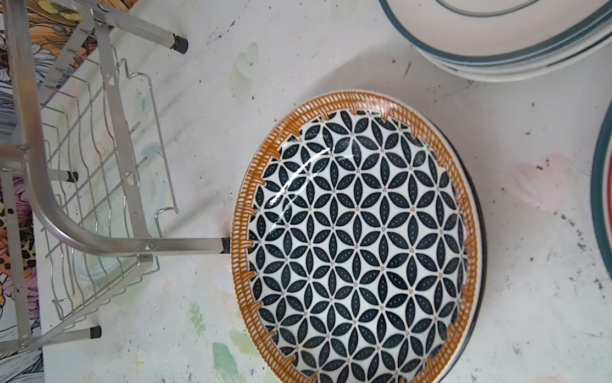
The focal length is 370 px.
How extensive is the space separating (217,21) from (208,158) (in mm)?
137

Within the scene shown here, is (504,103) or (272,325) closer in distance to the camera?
(504,103)

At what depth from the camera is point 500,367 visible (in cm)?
21.3

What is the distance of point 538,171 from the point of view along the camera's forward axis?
0.208 m

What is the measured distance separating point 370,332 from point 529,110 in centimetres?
17.8

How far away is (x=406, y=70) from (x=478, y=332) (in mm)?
184

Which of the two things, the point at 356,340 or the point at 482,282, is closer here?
the point at 482,282

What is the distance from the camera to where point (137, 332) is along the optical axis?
50.5 cm

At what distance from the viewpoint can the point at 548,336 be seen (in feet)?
0.643

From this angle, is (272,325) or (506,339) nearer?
(506,339)

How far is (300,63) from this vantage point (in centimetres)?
35.0

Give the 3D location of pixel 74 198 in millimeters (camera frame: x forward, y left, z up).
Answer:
(654, 351, -15)

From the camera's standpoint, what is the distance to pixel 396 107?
22.7 centimetres

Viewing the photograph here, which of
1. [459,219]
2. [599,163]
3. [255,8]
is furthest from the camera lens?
[255,8]

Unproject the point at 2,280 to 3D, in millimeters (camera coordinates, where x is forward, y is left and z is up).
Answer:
(764, 535, -154)

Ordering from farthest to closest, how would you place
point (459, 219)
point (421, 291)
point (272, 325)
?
point (272, 325) → point (421, 291) → point (459, 219)

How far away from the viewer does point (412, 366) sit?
0.220 metres

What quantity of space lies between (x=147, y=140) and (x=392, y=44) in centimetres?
35.0

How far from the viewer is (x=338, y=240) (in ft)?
0.943

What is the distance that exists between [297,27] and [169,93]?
205 mm

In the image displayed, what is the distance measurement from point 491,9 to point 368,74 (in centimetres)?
10.6

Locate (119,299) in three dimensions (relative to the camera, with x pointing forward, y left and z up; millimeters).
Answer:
(538, 242, -138)

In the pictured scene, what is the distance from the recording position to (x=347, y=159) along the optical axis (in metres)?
0.284
